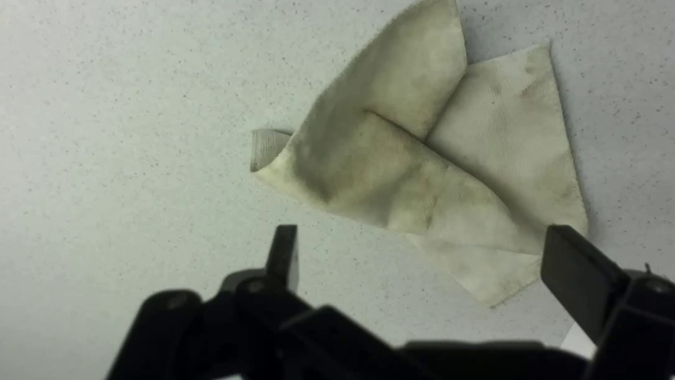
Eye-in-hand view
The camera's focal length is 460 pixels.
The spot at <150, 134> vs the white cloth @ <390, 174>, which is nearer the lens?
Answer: white cloth @ <390, 174>
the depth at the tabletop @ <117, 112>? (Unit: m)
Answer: 0.437
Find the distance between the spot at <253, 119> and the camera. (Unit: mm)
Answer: 411
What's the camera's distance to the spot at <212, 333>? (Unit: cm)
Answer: 11.1
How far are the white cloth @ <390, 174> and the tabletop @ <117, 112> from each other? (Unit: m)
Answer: 0.273
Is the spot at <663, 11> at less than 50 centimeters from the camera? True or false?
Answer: true
